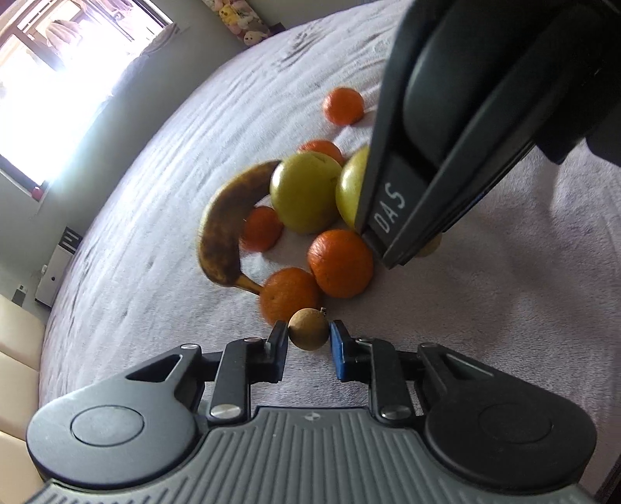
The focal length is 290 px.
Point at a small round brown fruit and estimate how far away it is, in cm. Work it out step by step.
Pixel: (309, 328)
Edge pixels: (308, 308), (308, 350)
Size in the image = 350 - 308 = 42 px
Actual size ≈ 2.2 cm
Depth = focal length * actual size / size in the image = 290 * 2.2 / 42 = 15.2 cm
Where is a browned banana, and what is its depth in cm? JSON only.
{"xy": [225, 214], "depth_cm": 24.7}
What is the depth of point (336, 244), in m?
0.186
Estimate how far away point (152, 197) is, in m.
0.626
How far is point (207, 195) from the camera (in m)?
0.412
